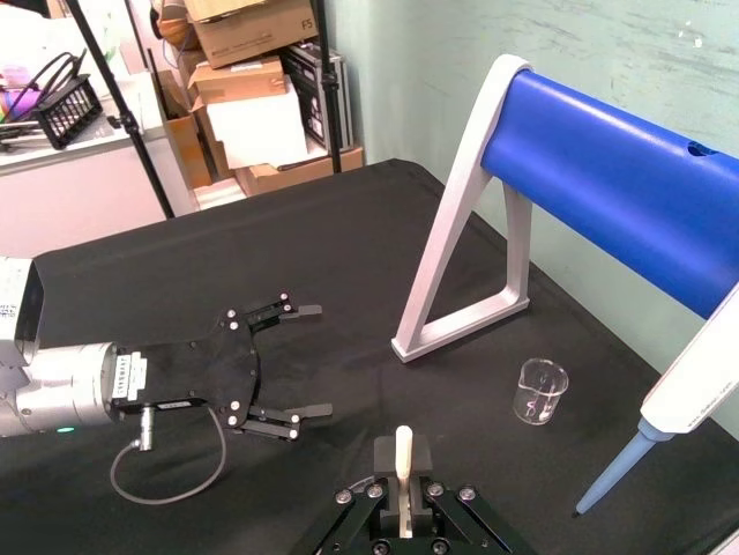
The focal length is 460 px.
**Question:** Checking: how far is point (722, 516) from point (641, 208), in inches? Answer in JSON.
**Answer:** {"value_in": 10.7}

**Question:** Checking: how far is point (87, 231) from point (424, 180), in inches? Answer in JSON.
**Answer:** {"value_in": 34.6}

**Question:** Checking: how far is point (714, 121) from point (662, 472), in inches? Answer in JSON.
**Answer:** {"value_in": 17.9}

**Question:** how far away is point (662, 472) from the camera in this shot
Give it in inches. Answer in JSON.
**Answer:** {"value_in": 14.7}

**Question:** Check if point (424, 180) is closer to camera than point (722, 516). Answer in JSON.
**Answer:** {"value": false}

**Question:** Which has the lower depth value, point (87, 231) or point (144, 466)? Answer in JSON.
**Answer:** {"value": "point (144, 466)"}

